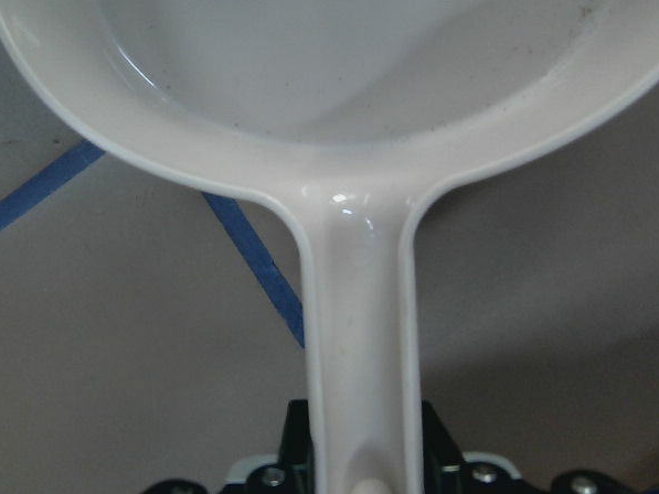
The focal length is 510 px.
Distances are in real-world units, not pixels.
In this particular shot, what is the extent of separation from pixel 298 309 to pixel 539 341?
9.3 cm

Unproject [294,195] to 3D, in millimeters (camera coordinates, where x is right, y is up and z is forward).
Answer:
(-10, 14, 144)

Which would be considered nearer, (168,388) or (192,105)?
(192,105)

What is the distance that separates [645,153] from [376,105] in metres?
0.095

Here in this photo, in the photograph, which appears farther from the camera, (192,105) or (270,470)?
(192,105)

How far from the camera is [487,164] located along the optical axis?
0.145m

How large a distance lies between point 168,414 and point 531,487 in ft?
0.514

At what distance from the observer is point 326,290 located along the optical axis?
5.41 inches

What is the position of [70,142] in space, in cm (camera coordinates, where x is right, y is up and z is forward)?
(-10.6, 4.2, 20.7)

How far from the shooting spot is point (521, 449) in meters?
0.201

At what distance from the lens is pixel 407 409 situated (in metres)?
0.135

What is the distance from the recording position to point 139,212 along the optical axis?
20.7cm

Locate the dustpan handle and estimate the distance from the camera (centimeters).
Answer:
(360,346), 13.6 centimeters

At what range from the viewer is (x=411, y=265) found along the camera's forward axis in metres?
0.139

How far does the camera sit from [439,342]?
199 millimetres

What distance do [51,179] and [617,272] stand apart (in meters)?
0.224

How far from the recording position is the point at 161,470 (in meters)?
0.225

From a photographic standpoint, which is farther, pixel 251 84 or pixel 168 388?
pixel 168 388
